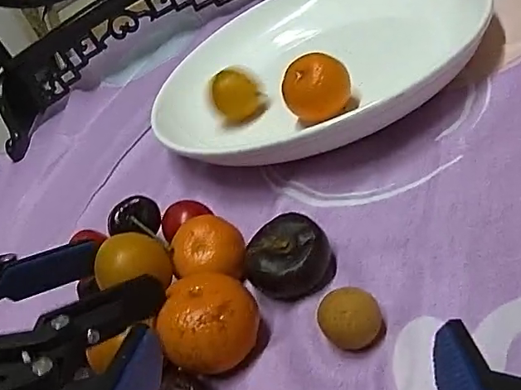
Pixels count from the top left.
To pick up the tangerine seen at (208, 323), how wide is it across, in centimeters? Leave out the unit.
4.1
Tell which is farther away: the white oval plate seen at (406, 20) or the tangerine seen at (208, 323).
white oval plate
